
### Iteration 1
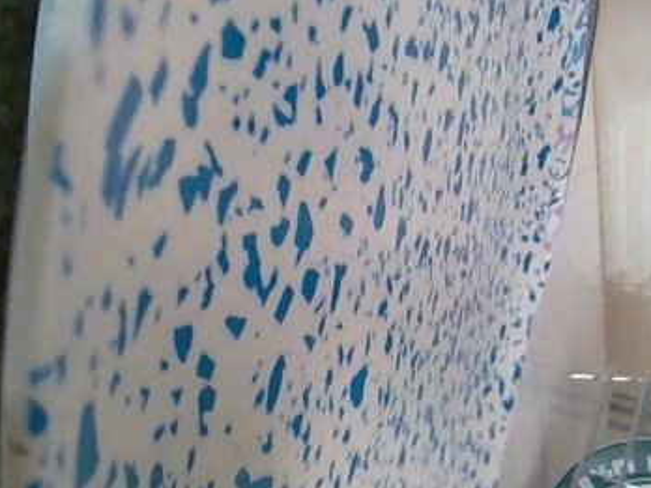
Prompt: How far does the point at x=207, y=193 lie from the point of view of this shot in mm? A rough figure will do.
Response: 79 millimetres.

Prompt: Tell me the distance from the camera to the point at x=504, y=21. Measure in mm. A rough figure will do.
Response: 199 millimetres.

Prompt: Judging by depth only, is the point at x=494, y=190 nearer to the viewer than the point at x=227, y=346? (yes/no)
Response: No.


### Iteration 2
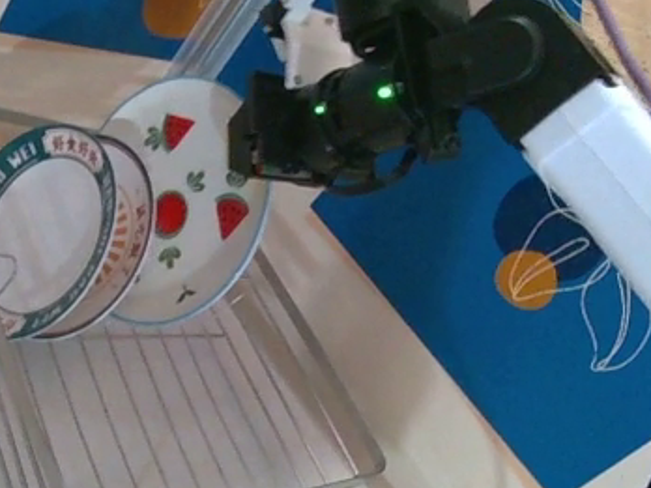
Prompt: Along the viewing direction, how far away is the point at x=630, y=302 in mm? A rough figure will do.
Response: 702 millimetres.


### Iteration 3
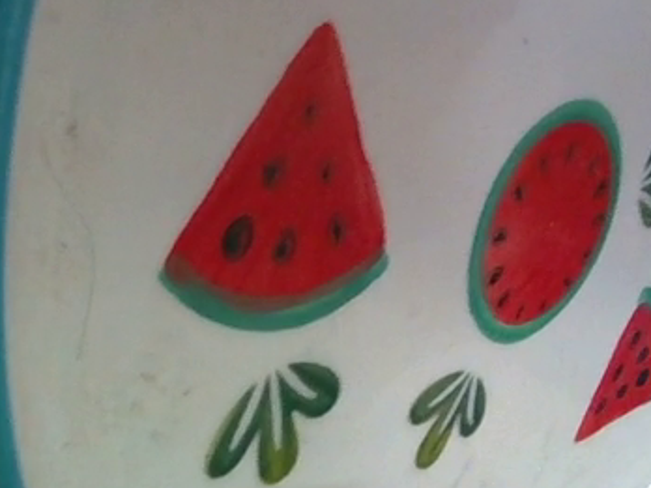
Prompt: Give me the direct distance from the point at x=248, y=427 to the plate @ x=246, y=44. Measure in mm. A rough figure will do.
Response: 47 millimetres.

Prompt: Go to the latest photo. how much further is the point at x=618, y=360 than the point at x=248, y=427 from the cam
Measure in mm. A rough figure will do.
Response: 69 millimetres.

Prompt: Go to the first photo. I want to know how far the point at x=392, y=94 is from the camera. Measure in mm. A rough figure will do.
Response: 136 millimetres.


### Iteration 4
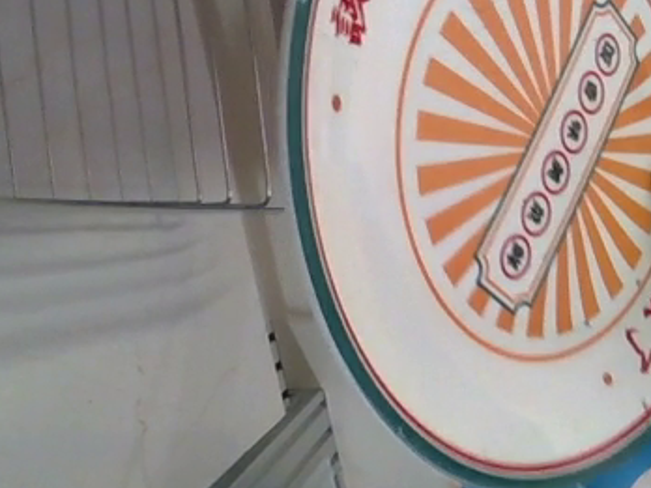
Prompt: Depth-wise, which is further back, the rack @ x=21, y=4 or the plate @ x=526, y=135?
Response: The rack.

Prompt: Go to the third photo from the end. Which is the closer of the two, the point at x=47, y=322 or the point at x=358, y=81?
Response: The point at x=358, y=81.


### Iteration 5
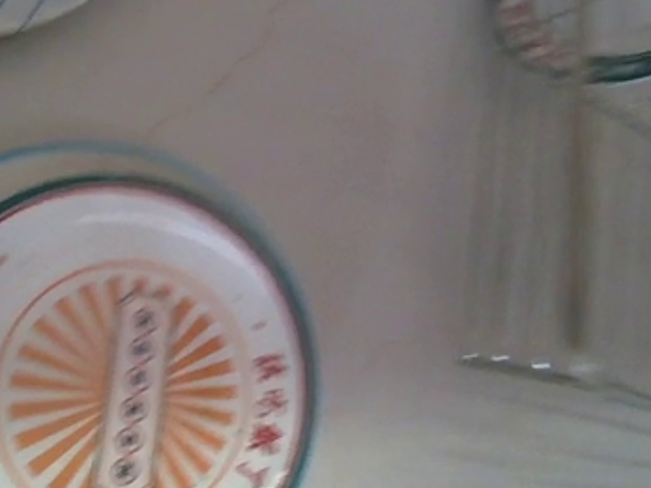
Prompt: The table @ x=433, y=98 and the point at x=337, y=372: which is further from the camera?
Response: The table @ x=433, y=98.

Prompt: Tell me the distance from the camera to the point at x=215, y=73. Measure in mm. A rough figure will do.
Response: 372 millimetres.


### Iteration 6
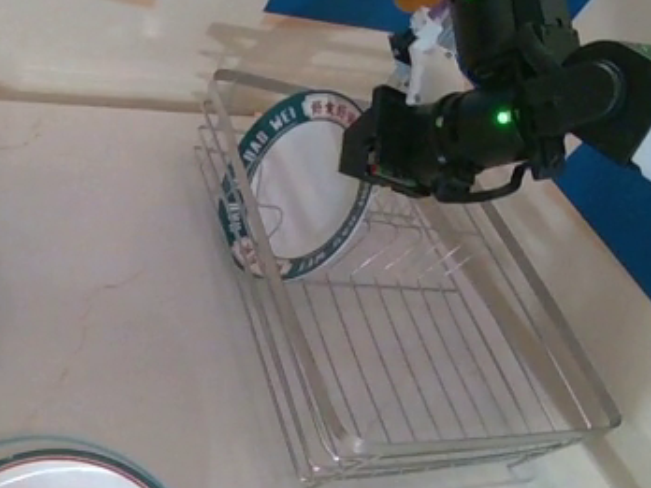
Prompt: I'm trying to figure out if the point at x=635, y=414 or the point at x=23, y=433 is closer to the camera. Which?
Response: The point at x=23, y=433.

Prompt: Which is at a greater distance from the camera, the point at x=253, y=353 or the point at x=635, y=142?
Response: The point at x=253, y=353.

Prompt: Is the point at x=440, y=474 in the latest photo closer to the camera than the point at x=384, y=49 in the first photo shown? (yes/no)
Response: No.

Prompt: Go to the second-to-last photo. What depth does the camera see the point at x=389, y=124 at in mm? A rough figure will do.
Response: 434 millimetres.

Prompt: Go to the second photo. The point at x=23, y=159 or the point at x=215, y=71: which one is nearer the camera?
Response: The point at x=23, y=159.

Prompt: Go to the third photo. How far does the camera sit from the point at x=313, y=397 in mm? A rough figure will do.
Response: 100 millimetres.

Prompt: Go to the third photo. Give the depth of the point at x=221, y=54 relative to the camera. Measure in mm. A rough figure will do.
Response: 73 millimetres.

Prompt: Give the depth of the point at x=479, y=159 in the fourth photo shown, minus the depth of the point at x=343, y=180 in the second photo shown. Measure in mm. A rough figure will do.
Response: -311 millimetres.

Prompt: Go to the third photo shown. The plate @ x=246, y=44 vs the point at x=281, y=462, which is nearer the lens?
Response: The plate @ x=246, y=44.

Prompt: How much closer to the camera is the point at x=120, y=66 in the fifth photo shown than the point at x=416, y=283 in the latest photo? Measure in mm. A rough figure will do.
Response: 487 millimetres.

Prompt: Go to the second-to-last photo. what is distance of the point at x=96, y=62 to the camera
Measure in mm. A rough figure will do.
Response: 336 millimetres.

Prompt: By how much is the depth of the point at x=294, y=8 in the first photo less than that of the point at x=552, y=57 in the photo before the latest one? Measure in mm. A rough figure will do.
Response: 359 millimetres.

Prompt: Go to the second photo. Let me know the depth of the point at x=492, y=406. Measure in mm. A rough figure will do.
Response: 776 millimetres.

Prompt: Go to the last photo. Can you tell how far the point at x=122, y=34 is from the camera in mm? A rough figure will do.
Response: 725 millimetres.

